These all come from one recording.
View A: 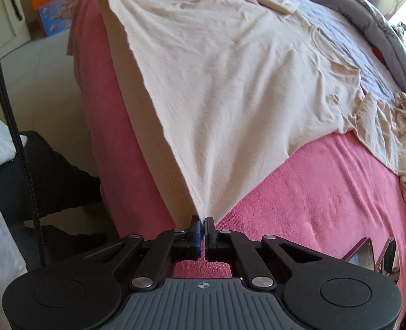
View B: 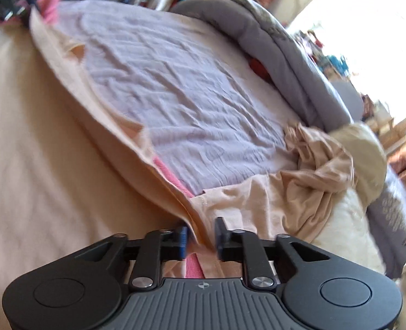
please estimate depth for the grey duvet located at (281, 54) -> Approximately 0.568 metres.
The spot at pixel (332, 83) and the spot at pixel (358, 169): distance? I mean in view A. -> Approximately 0.186 metres.
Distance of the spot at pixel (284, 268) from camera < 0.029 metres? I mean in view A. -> No.
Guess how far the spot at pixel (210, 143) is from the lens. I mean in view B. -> Approximately 0.278 metres.
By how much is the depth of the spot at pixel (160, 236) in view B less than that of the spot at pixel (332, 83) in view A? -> 0.251 metres.
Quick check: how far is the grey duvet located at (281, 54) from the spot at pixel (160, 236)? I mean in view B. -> Approximately 0.682 metres.
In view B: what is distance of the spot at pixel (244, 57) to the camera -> Approximately 0.619 metres.
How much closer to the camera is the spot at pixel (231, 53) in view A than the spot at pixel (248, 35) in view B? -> 0.311 metres.
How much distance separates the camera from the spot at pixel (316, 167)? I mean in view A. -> Approximately 0.253 metres.
